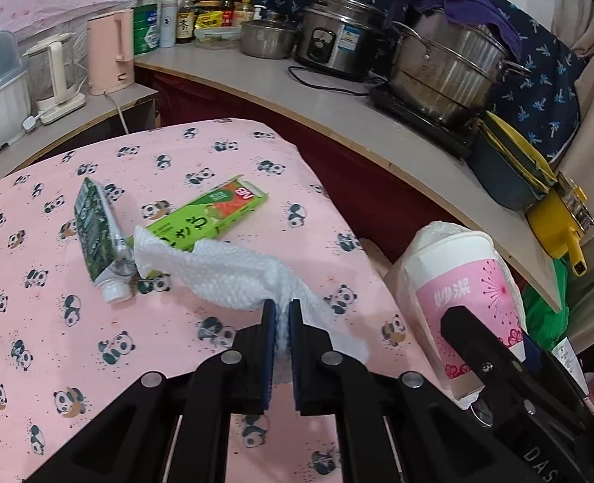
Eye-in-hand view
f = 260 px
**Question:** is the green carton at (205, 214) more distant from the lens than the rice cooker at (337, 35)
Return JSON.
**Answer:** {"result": false}

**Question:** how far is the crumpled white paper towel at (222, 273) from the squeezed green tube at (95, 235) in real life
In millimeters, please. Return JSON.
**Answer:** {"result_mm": 150}

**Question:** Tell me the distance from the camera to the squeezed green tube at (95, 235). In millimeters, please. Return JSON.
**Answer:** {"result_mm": 182}

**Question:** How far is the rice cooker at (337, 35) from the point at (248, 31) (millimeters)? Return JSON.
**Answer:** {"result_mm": 268}

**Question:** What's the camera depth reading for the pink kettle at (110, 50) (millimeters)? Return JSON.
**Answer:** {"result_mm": 405}

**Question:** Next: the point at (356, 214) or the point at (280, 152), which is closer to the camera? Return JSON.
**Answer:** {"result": "point at (280, 152)"}

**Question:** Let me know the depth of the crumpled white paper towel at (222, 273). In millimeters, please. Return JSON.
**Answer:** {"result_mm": 133}

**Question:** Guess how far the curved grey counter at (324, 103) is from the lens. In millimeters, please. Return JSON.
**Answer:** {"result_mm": 487}

